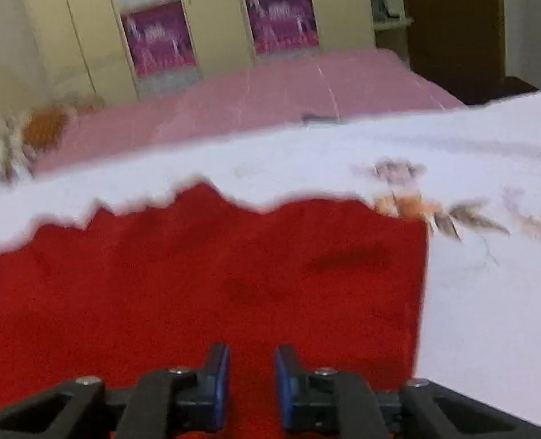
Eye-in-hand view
> what depth is the point at 109,274 at
approximately 11.3 inches
> nearer the camera? the point at 357,122 or the point at 129,377
the point at 129,377
> Is the point at 497,308 nearer than 4.3 inches to the camera or not?
no
